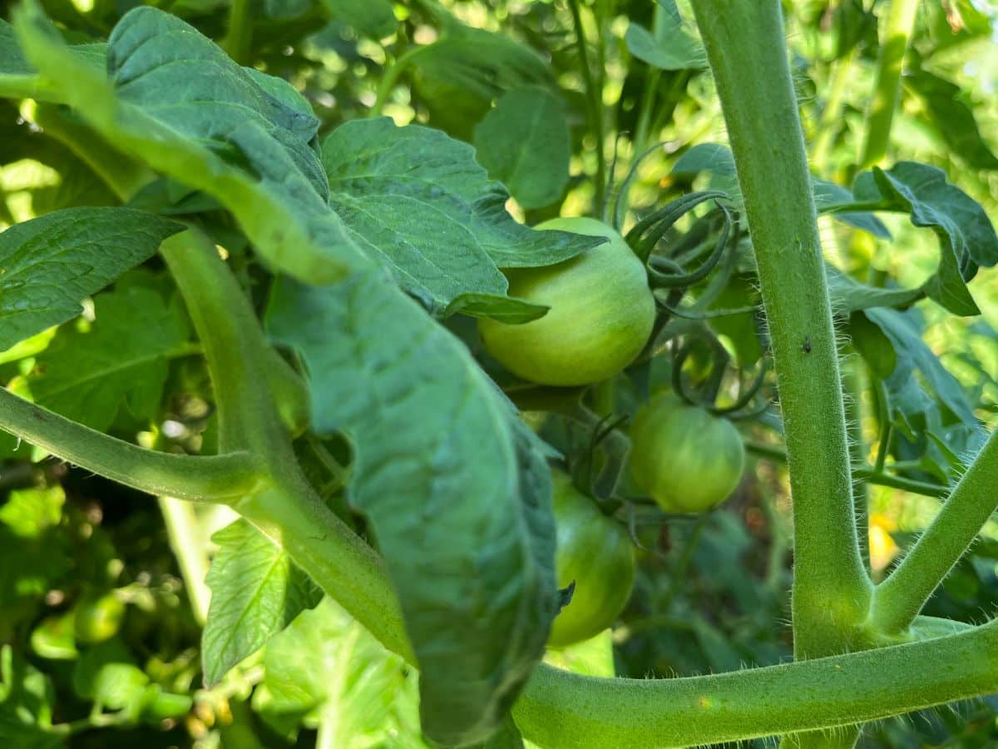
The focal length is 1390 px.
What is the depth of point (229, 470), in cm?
31.1
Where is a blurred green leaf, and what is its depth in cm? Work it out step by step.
Location: (249, 598)
Edge pixels: (214, 684), (268, 538)
Size in pixels = √((268 - 214)² + (684 - 538)²) = 156 px
True size ≈ 3.8 cm
Depth = focal length × true size / size in pixels = 1390 × 3.8 / 156 = 33.9 cm
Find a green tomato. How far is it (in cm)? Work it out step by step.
Location: (588, 564)
Edge pixels: (564, 474), (594, 636)
Size in pixels = √((594 - 564)² + (636 - 474)²) = 165 px
True size ≈ 4.3 cm
Depth = focal length × true size / size in pixels = 1390 × 4.3 / 165 = 36.2 cm
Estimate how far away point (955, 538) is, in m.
0.303
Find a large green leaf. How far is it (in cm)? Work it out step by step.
Location: (432, 210)
Edge pixels: (323, 144), (550, 264)
Size in pixels = √((550 - 323)² + (264 - 144)²) = 257 px
True size ≈ 5.4 cm
Depth = focal length × true size / size in pixels = 1390 × 5.4 / 257 = 29.2 cm
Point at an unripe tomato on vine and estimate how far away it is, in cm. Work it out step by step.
Location: (577, 313)
Edge pixels: (513, 373), (634, 255)
Size in pixels = √((634 - 513)² + (373 - 255)²) = 169 px
True size ≈ 4.0 cm
Depth = focal length × true size / size in pixels = 1390 × 4.0 / 169 = 32.9 cm
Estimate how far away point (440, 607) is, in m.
0.213
